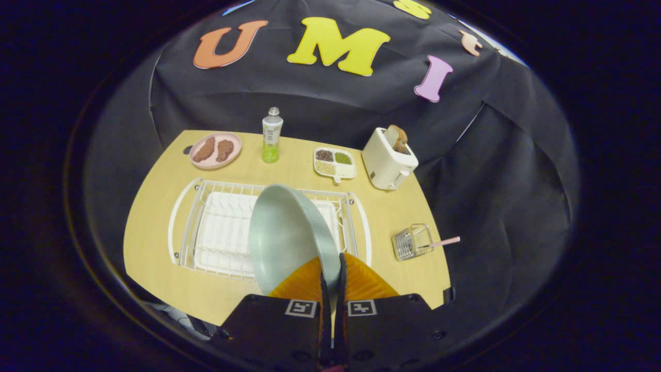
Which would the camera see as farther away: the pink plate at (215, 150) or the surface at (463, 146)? The surface at (463, 146)
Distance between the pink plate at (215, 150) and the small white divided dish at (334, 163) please 47.1 centimeters
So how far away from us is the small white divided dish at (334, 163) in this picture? 62.4 centimeters
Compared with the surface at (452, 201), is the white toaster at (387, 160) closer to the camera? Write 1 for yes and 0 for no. 1
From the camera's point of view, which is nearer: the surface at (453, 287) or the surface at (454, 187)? The surface at (453, 287)
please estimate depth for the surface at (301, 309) 5.8 centimeters
